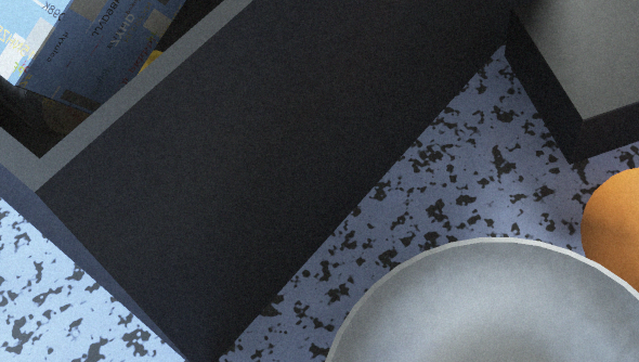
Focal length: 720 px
What's the depth of the box at x=603, y=66 in this frame (cm)? Reply in plain English. Answer: It's 46.1 cm away.
Camera distance of the point at x=115, y=186 (cm)? Reply in plain English. Answer: About 28.8 cm.
Which of these two is further from the camera: the point at x=40, y=41, the point at x=523, y=184? Reply in plain English. Answer: I think the point at x=523, y=184.
For this image, determine the depth of the point at x=542, y=361. Give it in cm. Reply in plain English. Answer: Roughly 41.2 cm.
